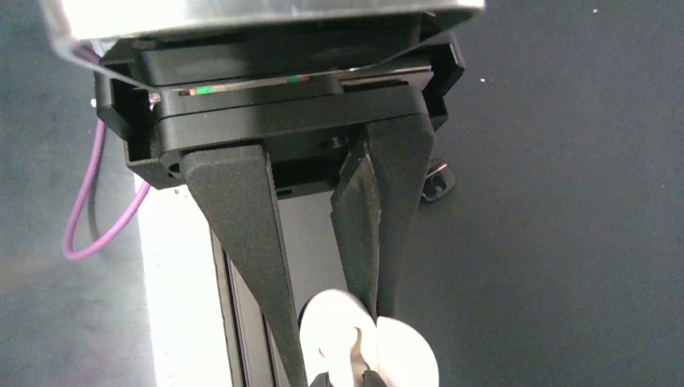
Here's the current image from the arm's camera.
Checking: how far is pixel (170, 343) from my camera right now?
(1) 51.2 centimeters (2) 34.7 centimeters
2
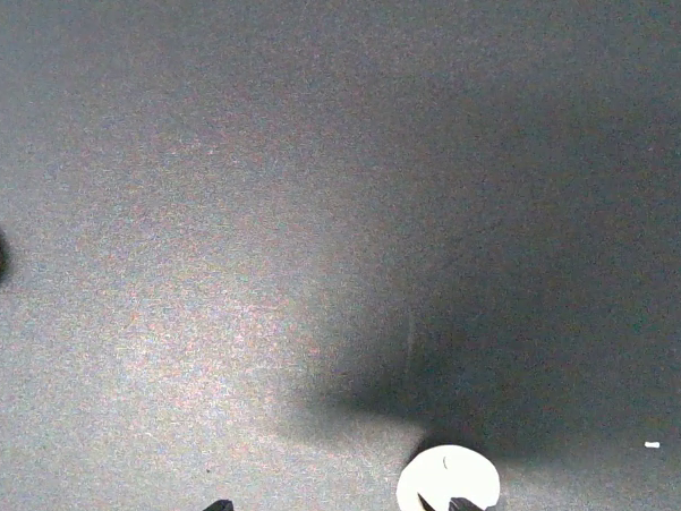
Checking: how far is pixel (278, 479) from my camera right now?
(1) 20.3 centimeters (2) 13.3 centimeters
2
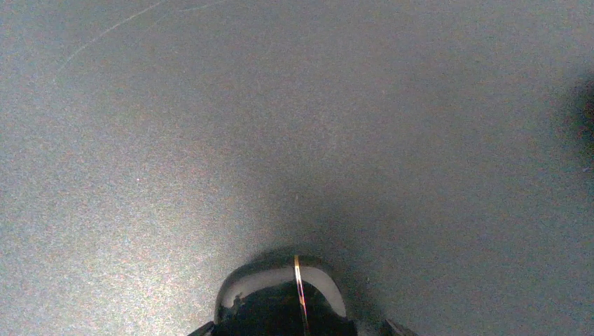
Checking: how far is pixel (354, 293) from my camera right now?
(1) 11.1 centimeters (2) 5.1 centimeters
1
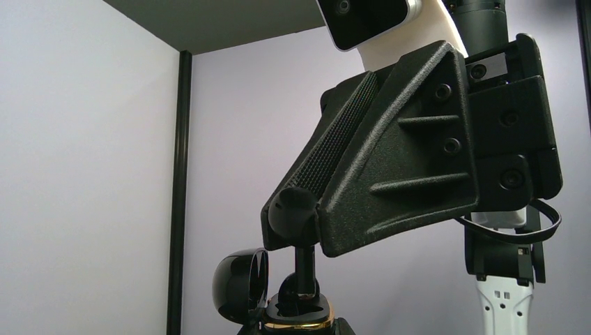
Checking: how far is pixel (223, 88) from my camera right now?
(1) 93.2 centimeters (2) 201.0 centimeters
1
